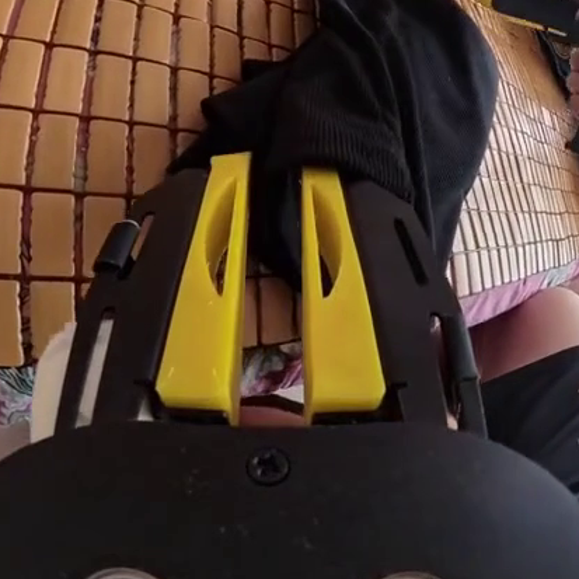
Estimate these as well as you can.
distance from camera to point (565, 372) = 39 centimeters.
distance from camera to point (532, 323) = 49 centimeters.
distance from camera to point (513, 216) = 44 centimeters.
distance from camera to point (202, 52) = 21 centimeters.
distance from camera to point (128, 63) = 18 centimeters.
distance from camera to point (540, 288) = 54 centimeters.
